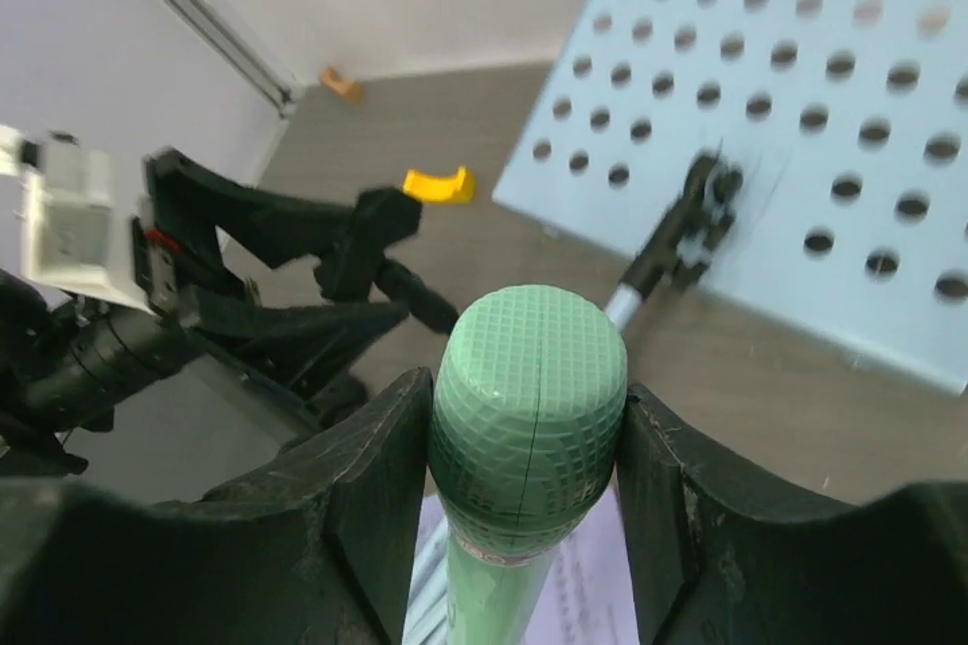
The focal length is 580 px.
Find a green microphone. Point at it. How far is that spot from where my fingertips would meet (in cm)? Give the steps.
Where the fingertips would meet: at (522, 390), depth ≈ 14.9 cm
Green microphone: at (533, 368), depth ≈ 11.2 cm
Forward = object depth − fingertip depth = 11.2 − 14.9 = -3.7 cm
Right of the fingertips ≈ 0.3 cm
Down from the fingertips ≈ -0.8 cm
Total distance = √(forward² + right² + down²) = √((-3.7)² + 0.3² + (-0.8)²) = 3.8 cm
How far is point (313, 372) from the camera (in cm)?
33.5
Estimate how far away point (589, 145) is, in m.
0.521
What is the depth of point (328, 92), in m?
0.821
